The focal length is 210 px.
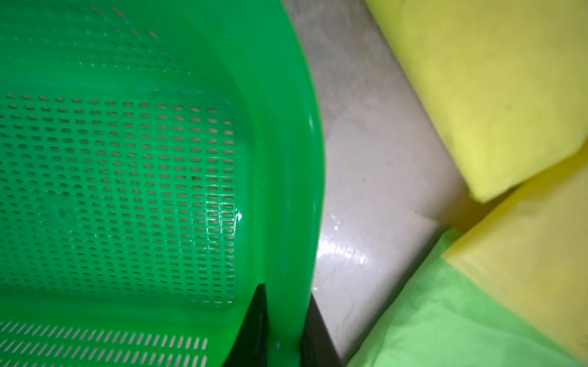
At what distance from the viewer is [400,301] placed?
0.613 feet

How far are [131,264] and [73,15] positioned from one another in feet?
0.548

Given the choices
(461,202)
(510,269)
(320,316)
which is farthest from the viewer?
(461,202)

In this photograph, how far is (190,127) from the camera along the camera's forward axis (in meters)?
0.139

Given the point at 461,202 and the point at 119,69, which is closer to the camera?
the point at 119,69

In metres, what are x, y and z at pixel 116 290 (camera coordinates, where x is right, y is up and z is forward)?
(-0.158, -0.089, 0.182)

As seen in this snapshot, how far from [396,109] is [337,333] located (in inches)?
8.38

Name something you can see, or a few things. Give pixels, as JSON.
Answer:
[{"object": "bright green basket", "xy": [288, 151]}]

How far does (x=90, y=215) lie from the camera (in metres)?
0.161

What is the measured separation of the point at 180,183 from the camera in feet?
0.505

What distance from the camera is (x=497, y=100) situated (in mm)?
116

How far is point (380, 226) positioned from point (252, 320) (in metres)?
0.143

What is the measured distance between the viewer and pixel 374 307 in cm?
21.1

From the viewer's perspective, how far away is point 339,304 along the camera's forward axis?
8.27 inches

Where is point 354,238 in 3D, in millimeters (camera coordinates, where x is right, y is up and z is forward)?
(53, -45, 186)

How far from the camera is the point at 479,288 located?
6.73 inches

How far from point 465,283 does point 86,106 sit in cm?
30.4

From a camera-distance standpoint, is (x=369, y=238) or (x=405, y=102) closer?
(x=405, y=102)
